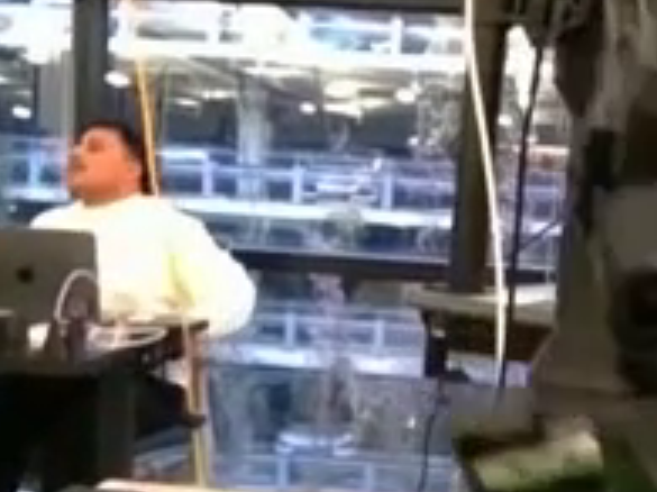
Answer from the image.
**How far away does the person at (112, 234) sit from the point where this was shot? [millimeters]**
roughly 2453 millimeters

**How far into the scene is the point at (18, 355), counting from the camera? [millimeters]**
roughly 2043 millimeters

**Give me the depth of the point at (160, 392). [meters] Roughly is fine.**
roughly 2.40 meters

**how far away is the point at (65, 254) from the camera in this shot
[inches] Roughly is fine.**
roughly 87 inches

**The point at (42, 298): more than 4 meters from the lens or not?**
no

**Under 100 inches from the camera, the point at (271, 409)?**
no

